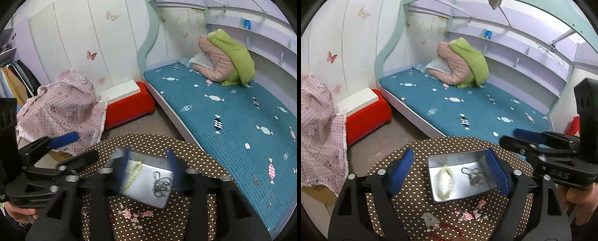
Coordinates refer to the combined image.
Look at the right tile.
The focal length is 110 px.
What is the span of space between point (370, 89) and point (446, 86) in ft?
2.779

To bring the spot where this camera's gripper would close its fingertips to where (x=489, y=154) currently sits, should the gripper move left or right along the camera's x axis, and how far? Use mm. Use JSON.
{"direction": "right", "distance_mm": 43}

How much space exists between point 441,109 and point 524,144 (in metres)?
0.805

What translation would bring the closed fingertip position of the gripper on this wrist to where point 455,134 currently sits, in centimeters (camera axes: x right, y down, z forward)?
(3.7, 6.7, 59.8)

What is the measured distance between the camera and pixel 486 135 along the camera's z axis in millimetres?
771

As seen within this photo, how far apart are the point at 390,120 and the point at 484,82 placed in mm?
1327

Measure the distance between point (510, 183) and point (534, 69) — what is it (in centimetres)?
155.6

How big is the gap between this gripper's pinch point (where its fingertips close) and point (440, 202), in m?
0.163

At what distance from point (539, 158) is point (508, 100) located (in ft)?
4.501

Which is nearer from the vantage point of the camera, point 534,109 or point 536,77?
point 536,77

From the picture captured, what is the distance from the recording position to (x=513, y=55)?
3.656 feet

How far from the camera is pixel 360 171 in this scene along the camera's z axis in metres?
0.714

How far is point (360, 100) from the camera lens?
2.776 ft

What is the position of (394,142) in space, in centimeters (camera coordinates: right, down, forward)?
(-55.9, 23.7, 105.4)

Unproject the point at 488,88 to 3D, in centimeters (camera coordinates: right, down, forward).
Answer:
(49.7, -40.1, 138.6)

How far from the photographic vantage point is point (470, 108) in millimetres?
973

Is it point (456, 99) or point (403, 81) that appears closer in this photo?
point (456, 99)

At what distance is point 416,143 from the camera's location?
0.304m

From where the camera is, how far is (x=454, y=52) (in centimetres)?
108.9

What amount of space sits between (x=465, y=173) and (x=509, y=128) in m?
0.769

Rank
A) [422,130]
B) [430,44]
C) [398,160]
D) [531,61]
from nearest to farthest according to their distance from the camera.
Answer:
[398,160], [422,130], [531,61], [430,44]

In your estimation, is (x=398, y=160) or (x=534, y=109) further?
(x=534, y=109)

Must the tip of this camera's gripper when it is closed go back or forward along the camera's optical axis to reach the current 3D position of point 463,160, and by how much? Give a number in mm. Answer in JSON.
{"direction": "forward", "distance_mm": 131}

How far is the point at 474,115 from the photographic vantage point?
914 mm

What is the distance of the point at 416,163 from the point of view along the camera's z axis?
0.858 ft

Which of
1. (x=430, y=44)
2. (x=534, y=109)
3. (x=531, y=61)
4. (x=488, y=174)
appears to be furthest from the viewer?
(x=430, y=44)

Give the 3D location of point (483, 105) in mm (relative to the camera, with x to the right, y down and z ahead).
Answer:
(333, -137, 1065)
